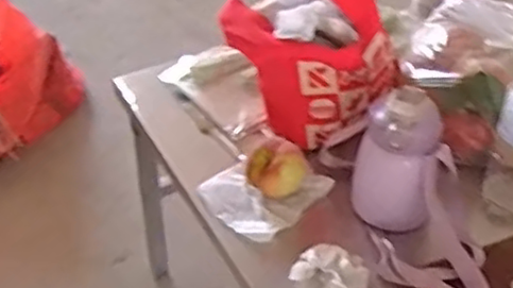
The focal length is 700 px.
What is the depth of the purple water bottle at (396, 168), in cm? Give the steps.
Endpoints: (410, 86), (383, 231)
True size ≈ 18.7 cm
Size in the image = √((410 − 383)² + (231 − 86)²) = 147 px
Depth = focal length × true size ÷ size in the image = 700 × 18.7 ÷ 147 = 89.0 cm
